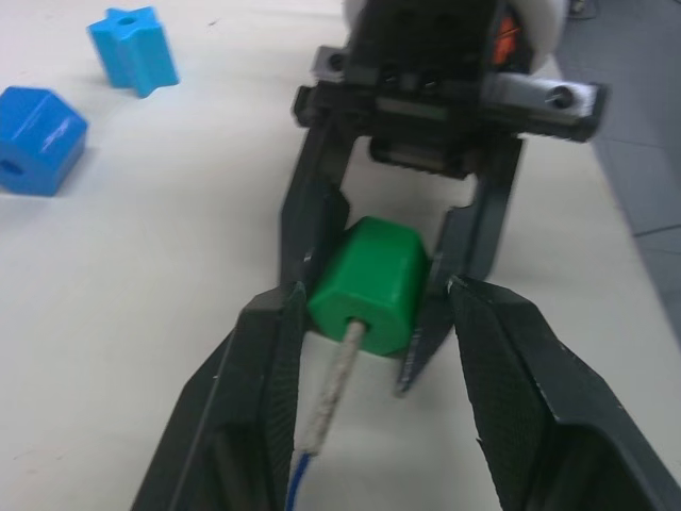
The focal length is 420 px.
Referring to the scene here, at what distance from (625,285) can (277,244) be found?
11.5 centimetres

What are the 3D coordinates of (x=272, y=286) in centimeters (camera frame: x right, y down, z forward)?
(-2.1, 1.0, 12.8)

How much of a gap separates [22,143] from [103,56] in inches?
2.56

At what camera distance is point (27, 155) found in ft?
0.450

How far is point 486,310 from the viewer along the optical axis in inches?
2.92

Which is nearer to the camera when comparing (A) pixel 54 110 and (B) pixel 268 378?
(B) pixel 268 378

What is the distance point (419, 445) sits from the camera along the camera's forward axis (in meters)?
0.095

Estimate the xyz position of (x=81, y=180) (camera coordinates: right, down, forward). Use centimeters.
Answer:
(-10.1, -2.9, 16.2)

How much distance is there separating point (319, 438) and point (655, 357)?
0.103 metres

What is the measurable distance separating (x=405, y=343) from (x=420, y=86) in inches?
2.43

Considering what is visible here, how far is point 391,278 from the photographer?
10.3 cm

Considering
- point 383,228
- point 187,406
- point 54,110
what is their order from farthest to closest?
point 54,110 → point 383,228 → point 187,406

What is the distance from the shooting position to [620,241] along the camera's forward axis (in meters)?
0.147

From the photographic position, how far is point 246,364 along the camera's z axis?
63 millimetres

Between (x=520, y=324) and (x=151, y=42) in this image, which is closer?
(x=520, y=324)

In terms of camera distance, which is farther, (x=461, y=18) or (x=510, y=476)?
(x=461, y=18)

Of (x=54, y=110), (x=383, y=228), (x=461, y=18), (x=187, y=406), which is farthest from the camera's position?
(x=54, y=110)

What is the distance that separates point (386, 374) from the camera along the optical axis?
111mm

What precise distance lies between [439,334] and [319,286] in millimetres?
32

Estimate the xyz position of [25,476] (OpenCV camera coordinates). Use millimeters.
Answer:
(-75, 52, 98)

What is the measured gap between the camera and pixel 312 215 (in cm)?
11.3

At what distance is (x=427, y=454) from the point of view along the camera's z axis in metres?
0.093
